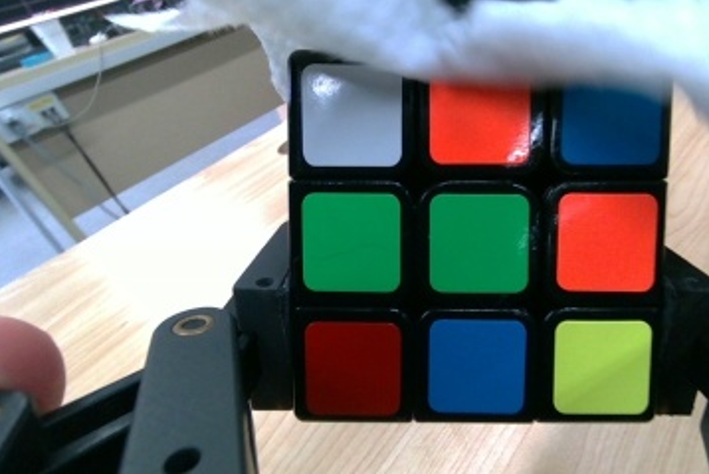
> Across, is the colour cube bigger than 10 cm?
no
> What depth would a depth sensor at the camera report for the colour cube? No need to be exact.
about 7 cm
